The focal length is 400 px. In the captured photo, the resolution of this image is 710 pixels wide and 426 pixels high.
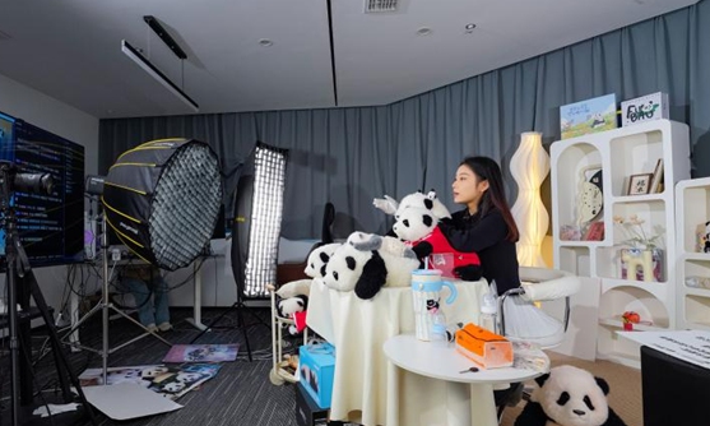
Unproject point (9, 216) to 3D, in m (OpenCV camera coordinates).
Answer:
(-1.12, 0.01, 1.30)

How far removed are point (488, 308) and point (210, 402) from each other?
5.43 feet

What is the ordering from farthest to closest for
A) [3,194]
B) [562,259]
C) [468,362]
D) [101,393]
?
[562,259] → [101,393] → [3,194] → [468,362]

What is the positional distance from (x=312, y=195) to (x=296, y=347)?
1.97 metres

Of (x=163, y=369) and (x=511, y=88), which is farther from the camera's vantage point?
(x=511, y=88)

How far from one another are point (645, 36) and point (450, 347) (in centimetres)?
283

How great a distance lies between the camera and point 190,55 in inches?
127

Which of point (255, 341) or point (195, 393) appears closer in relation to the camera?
point (195, 393)

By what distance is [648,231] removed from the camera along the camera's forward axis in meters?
2.75

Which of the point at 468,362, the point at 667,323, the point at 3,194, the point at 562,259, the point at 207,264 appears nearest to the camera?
the point at 468,362

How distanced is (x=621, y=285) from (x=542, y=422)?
177cm

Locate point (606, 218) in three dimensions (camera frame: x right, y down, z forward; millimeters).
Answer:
(1716, 46, 2758)

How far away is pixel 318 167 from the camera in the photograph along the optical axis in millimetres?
4641

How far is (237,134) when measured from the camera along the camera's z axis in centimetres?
470

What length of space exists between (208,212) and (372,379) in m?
1.26

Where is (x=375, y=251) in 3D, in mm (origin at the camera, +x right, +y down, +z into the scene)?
(81, 160, 1612)

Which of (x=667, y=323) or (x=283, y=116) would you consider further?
(x=283, y=116)

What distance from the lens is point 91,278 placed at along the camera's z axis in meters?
4.29

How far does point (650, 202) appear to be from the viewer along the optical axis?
108 inches

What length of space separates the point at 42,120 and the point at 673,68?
5316mm

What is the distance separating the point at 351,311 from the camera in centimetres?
156

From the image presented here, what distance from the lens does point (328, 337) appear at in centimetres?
174

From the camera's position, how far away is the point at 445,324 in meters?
1.38
